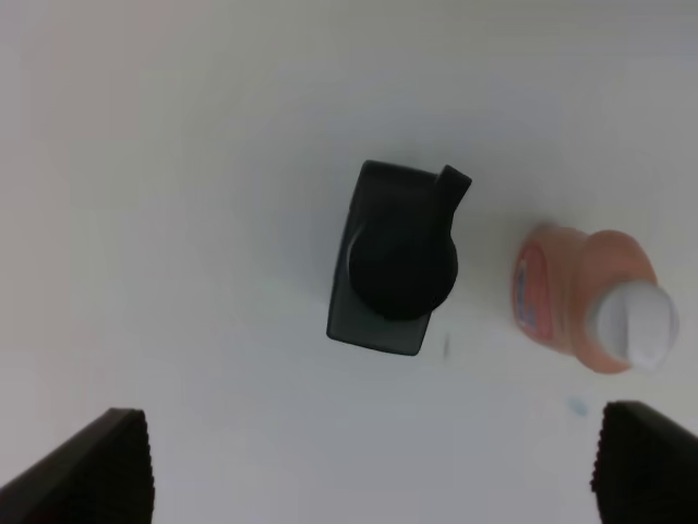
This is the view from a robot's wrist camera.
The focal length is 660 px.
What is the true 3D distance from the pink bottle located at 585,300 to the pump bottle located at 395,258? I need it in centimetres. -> 9 cm
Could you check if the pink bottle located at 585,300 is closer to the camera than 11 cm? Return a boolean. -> false
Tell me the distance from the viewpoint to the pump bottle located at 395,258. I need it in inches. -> 8 in
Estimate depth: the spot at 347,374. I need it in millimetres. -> 345 mm
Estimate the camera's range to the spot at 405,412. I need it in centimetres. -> 35 cm
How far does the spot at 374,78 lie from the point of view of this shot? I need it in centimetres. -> 33 cm
